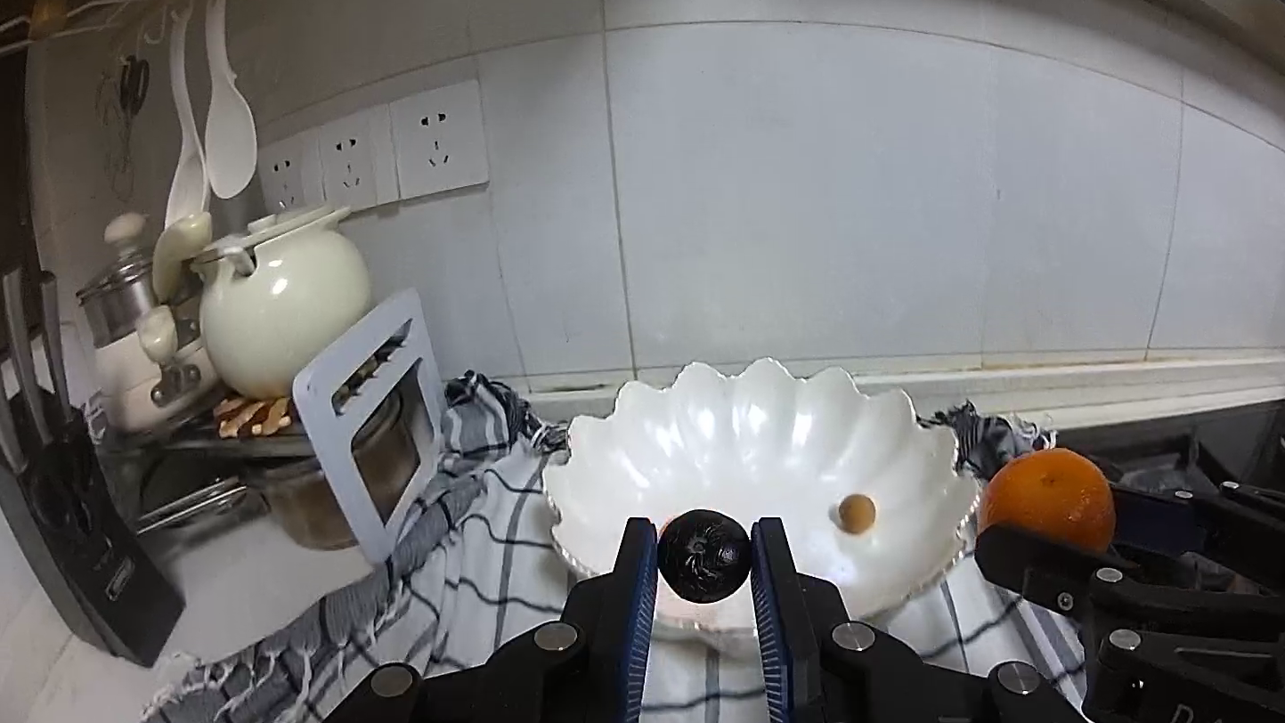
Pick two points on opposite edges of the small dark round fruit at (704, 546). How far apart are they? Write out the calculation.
Real size ≈ 2.2 cm
Edges: (704, 509), (704, 604)
Apparent size = 604 - 509 = 95 px
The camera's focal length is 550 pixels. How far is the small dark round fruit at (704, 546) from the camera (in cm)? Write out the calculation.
Distance from the camera = focal length * real size / apparent size = 550 * 2.2 / 95 = 12.7 cm
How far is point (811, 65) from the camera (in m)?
0.370
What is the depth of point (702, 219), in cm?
43.3
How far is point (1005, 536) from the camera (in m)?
0.132
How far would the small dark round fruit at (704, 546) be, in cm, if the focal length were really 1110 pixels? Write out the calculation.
Distance from the camera = focal length * real size / apparent size = 1110 * 2.2 / 95 = 25.7 cm
